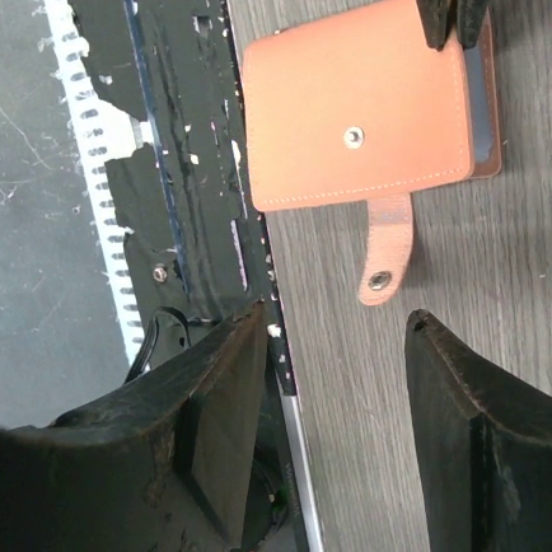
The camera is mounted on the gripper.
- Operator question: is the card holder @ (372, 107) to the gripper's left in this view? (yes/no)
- no
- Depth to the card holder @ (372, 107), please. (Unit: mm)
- around 205 millimeters
